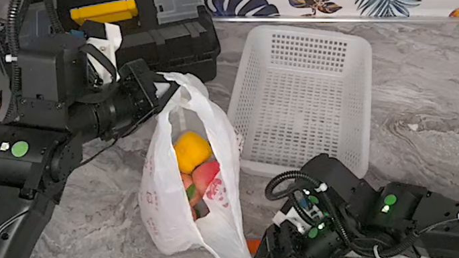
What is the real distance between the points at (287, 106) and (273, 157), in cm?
12.8
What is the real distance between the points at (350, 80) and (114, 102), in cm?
64.2
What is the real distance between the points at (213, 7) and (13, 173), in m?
0.851
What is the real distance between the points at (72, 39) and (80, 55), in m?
0.025
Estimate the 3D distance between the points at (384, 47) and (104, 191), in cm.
70.5
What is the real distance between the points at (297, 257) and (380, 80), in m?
0.575
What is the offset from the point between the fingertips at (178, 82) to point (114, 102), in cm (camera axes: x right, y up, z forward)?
-5.6, -2.1, -11.4
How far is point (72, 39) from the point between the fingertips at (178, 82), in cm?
19.2
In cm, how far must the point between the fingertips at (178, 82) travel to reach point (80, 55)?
19.3
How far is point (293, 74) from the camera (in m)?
1.125
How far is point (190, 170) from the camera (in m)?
0.875
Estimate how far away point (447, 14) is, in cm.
127.3
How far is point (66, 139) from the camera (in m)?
0.493
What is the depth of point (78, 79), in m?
0.525
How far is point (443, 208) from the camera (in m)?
0.565
